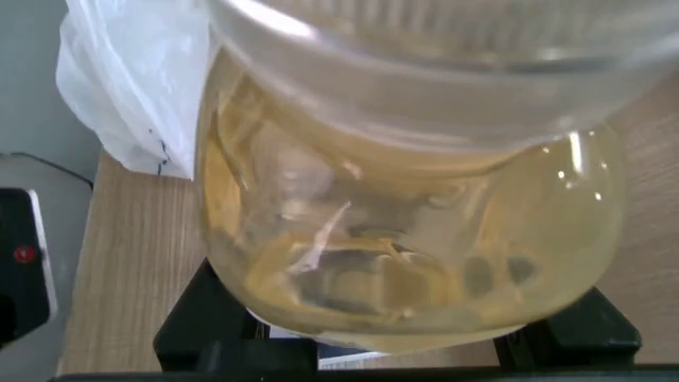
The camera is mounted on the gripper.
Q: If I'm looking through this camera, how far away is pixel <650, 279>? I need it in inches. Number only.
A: 12.9
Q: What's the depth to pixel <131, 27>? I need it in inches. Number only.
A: 8.1
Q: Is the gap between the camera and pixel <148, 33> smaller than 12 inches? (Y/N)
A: Y
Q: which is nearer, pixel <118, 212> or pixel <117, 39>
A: pixel <117, 39>
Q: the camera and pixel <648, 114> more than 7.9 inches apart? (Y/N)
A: Y
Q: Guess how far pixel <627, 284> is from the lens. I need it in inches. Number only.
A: 13.5
